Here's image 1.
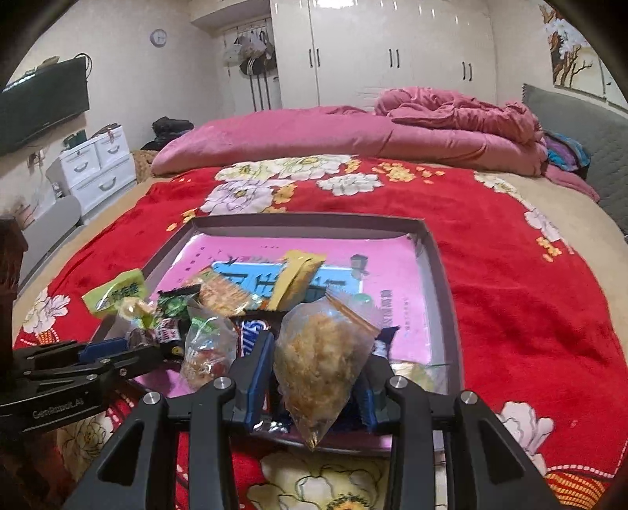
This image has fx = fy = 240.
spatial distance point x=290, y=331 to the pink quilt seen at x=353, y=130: 23.7 inches
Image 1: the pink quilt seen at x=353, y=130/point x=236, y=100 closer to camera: The pink quilt seen at x=353, y=130
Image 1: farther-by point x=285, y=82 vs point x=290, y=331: 70.9 inches
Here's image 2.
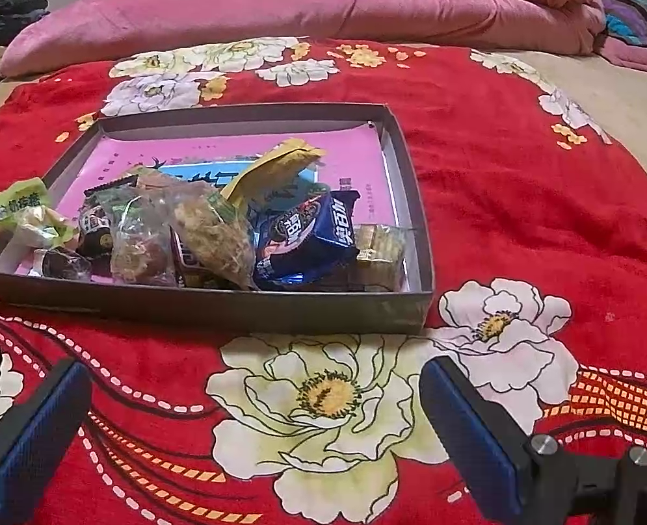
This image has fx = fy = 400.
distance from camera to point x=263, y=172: 10.6 inches
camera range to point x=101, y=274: 9.4 inches
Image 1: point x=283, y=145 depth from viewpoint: 21.0 inches
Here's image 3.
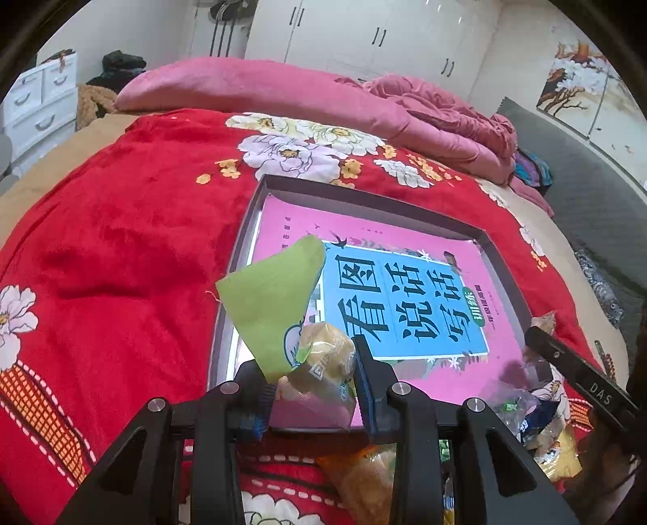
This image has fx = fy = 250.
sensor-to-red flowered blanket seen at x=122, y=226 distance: 6.9 inches
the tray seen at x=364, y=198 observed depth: 10.5 inches
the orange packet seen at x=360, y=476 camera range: 3.9 inches
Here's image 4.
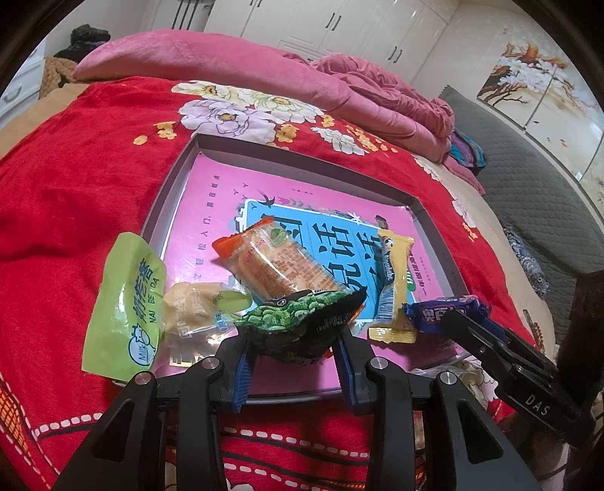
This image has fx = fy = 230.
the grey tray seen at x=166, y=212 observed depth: 5.9 inches
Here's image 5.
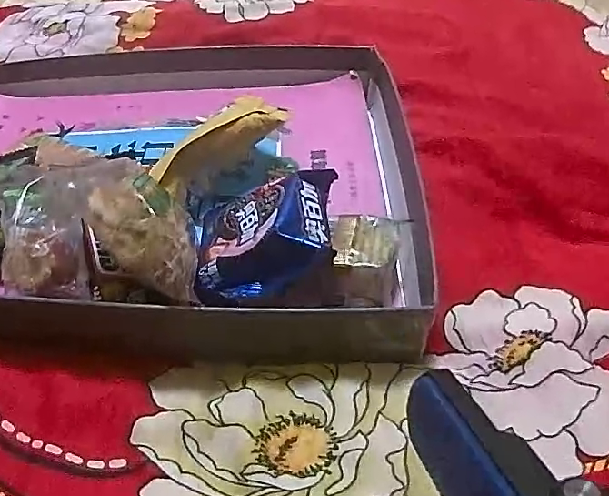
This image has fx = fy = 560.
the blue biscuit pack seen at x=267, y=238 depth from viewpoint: 8.5 inches
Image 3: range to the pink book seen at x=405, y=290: 8.5 inches
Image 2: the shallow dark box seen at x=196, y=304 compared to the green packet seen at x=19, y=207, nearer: The shallow dark box
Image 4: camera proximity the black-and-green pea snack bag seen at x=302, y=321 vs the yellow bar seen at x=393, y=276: The black-and-green pea snack bag
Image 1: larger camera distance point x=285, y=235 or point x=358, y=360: Point x=285, y=235
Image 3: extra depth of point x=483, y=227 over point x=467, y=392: 7.1 inches
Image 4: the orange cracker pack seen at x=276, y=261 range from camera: 5.7 inches
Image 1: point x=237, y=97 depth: 98.7 inches
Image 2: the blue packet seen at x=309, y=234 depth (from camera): 8.1 inches
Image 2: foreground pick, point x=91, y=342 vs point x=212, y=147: Point x=91, y=342
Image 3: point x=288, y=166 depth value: 12.0 inches
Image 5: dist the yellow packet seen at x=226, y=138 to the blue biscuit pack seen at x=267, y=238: 3.6 inches
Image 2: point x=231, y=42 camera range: 22.4 inches
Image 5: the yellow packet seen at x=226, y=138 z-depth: 11.2 inches
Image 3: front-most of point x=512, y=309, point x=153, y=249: Point x=153, y=249
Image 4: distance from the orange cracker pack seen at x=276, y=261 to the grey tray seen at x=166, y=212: 3.6 inches
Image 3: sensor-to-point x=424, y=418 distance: 2.4 inches
